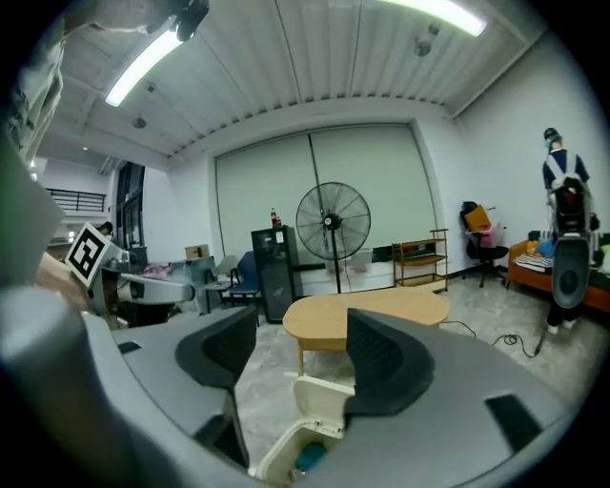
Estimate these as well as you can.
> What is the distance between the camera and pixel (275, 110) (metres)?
approx. 1.76 meters
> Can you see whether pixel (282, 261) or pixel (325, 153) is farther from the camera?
pixel (325, 153)
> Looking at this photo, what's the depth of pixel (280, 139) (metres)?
approx. 2.06 meters
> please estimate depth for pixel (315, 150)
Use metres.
approx. 2.01 meters
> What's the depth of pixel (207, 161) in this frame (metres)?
approx. 2.08 meters
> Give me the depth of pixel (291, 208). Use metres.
approx. 2.10 meters
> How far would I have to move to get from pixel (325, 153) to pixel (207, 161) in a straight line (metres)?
approx. 2.02 meters
